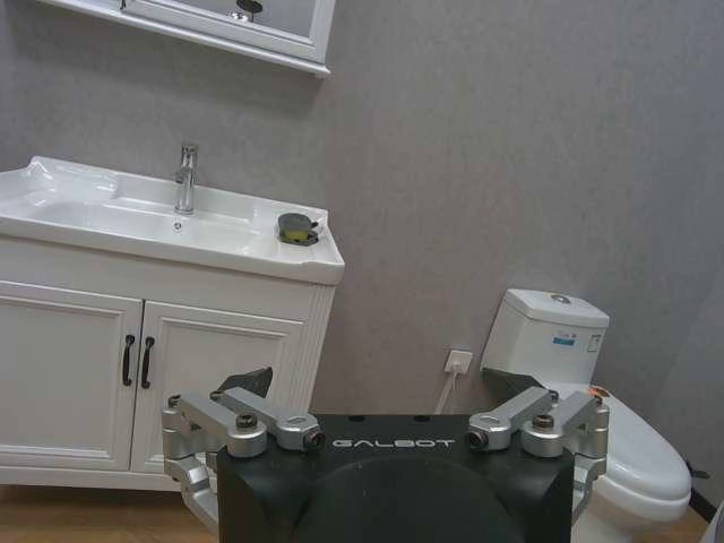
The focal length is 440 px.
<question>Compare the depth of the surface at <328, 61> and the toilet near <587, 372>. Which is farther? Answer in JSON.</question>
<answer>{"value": "toilet near <587, 372>"}</answer>
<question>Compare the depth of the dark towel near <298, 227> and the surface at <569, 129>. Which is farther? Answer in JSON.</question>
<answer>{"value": "surface at <569, 129>"}</answer>
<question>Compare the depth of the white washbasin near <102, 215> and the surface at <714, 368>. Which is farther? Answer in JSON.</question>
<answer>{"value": "surface at <714, 368>"}</answer>
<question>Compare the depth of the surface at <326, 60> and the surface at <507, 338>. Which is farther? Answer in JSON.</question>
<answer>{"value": "surface at <507, 338>"}</answer>
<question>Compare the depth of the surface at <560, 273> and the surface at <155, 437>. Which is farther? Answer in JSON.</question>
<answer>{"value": "surface at <560, 273>"}</answer>
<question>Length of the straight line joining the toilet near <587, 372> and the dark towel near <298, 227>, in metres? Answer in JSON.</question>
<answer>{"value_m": 1.09}</answer>
